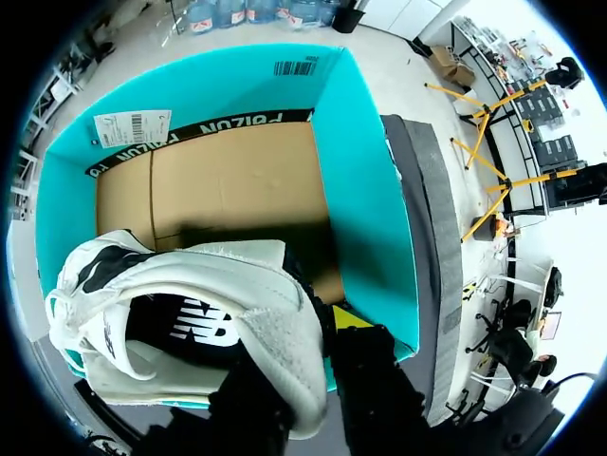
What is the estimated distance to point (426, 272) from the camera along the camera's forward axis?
31.7 cm

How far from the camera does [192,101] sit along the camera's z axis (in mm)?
150

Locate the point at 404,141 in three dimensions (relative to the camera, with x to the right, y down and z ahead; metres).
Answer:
(0.163, -0.174, 0.320)

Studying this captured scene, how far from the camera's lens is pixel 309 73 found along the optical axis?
0.159 metres

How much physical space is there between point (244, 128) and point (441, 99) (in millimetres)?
2241

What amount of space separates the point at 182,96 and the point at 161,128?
0.066m

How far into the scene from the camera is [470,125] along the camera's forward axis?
5.077ft

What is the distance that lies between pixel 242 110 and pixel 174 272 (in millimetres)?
222

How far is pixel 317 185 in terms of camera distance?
26.8cm

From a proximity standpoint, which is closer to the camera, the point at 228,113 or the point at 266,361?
the point at 266,361

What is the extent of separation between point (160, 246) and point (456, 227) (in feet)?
1.740

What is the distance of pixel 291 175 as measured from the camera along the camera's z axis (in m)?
0.260

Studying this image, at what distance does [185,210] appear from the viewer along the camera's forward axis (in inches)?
8.80

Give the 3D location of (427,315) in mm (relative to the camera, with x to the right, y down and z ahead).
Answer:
(210, 157, 317)

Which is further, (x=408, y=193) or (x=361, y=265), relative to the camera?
(x=408, y=193)

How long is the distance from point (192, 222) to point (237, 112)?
6.07 inches

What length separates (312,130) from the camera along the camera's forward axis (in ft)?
0.879

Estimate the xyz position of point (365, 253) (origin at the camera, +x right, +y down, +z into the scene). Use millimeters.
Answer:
(47, 19, 191)

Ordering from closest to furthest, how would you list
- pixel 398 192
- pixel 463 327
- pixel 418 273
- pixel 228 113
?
pixel 398 192
pixel 228 113
pixel 418 273
pixel 463 327

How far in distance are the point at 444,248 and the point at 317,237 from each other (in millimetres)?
259

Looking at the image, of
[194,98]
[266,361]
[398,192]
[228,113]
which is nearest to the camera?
[266,361]

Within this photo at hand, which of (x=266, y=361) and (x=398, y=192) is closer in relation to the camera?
(x=266, y=361)

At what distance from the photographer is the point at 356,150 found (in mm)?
168
